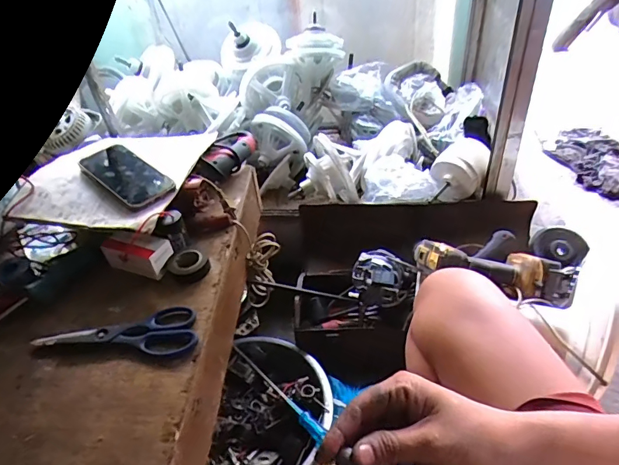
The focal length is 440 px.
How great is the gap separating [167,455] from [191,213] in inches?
14.07

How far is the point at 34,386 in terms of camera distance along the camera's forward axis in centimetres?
51.5

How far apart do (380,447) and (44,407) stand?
1.324ft

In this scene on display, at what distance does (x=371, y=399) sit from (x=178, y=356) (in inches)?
11.56

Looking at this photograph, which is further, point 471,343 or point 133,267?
point 133,267

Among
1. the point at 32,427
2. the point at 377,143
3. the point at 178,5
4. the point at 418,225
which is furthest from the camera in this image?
the point at 178,5

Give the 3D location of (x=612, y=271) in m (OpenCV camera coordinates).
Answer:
(0.707, 0.092, 1.023)

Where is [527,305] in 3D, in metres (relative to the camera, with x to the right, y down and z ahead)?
(0.349, 0.116, 0.702)

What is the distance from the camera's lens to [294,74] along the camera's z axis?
1.037 metres

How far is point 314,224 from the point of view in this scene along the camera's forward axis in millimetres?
944

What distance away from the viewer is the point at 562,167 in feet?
4.426

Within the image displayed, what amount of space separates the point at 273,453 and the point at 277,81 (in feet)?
2.408

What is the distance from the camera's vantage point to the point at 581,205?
3.969ft

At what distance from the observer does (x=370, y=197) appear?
867 millimetres

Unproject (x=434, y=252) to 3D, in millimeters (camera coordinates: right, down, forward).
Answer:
(204, 32, 716)

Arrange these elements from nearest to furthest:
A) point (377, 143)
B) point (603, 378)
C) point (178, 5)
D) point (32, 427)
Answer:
point (32, 427), point (603, 378), point (377, 143), point (178, 5)

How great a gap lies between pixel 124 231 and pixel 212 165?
7.98 inches

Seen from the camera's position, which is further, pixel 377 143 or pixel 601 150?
pixel 601 150

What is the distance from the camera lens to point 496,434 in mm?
292

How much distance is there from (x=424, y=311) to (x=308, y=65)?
681 millimetres

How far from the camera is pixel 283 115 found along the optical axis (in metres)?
0.952

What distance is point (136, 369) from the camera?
512mm

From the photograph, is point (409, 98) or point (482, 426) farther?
point (409, 98)
